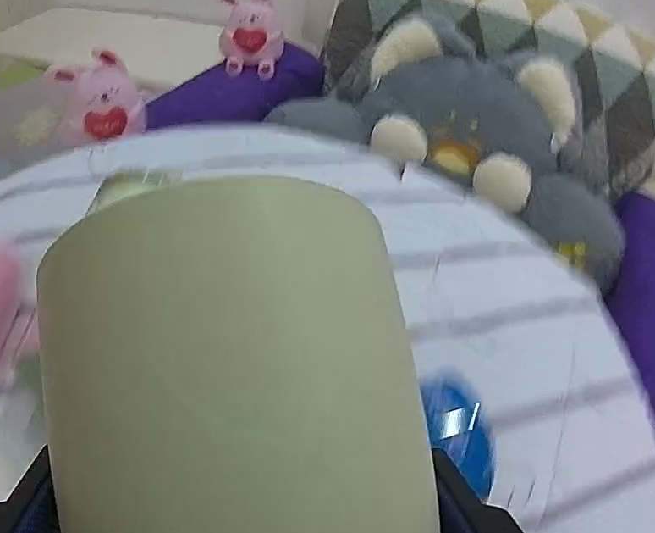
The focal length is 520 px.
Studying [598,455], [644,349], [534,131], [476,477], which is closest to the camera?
[476,477]

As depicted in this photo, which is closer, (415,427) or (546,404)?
(415,427)

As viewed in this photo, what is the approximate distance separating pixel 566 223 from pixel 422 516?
746mm

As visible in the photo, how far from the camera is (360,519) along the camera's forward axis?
7.1 centimetres

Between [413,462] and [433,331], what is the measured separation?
232 millimetres

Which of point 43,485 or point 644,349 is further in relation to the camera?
point 644,349

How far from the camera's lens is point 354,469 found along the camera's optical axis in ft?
0.24

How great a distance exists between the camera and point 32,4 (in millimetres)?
1533

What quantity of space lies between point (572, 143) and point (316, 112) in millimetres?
433

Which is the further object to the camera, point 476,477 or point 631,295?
point 631,295

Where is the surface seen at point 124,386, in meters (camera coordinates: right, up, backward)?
(-0.030, -0.018, -0.072)

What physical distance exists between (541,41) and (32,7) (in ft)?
5.58

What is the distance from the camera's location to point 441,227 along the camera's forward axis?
38.3 cm

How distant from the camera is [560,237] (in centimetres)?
73.1

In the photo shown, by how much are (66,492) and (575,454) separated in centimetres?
27.1

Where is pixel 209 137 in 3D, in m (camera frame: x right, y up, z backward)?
(-0.099, 0.113, -0.435)

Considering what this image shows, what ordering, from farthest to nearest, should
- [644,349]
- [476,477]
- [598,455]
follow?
[644,349] → [598,455] → [476,477]

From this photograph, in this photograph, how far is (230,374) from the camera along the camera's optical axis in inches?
2.83

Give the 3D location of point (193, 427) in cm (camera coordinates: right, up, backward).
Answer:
(-1.8, -2.2, -6.9)

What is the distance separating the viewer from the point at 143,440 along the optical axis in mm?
69

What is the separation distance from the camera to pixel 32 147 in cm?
95.3

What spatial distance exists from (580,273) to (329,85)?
579 millimetres

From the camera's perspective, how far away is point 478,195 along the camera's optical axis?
793 mm
